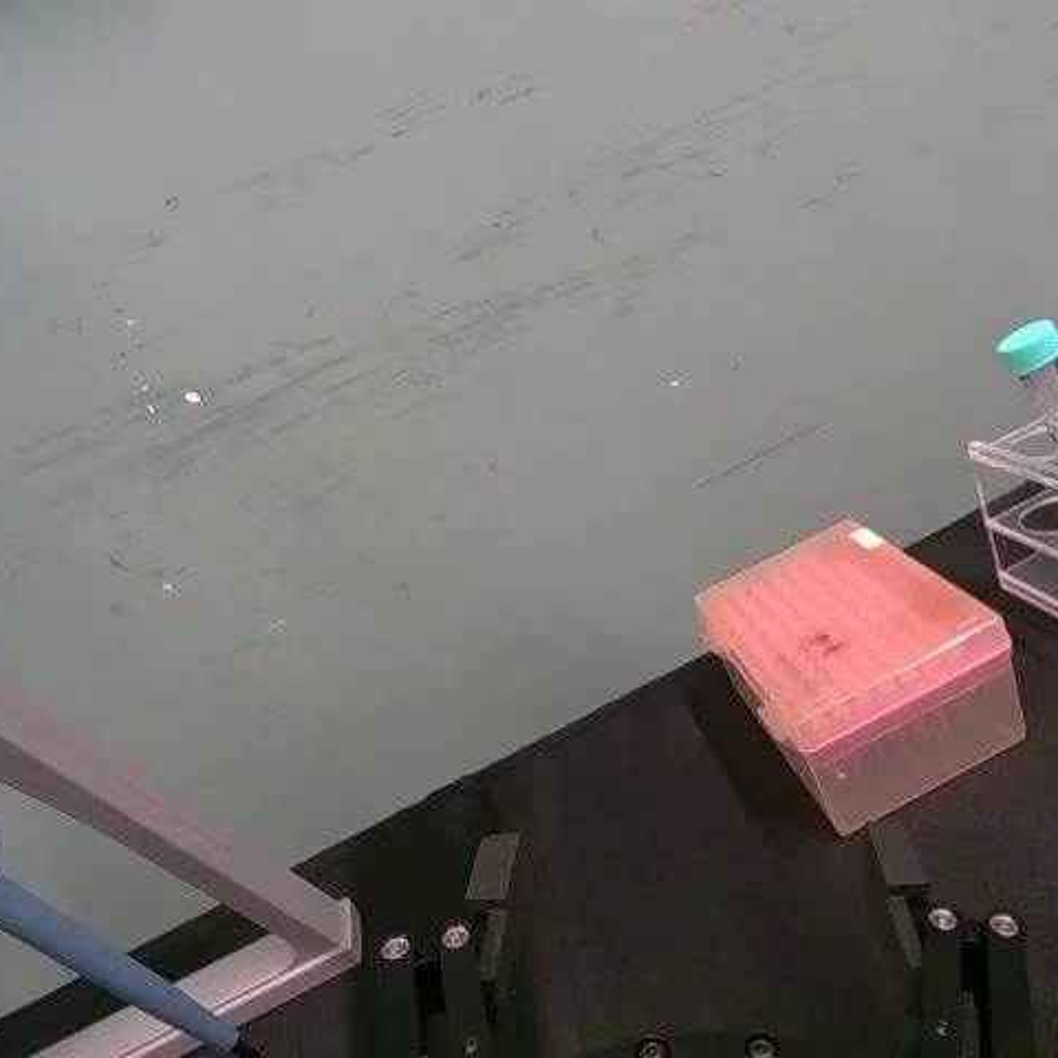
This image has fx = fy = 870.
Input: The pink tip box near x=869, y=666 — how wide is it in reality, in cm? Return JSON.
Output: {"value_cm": 8.6}
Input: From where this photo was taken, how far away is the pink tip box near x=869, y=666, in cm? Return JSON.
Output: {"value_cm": 29.8}
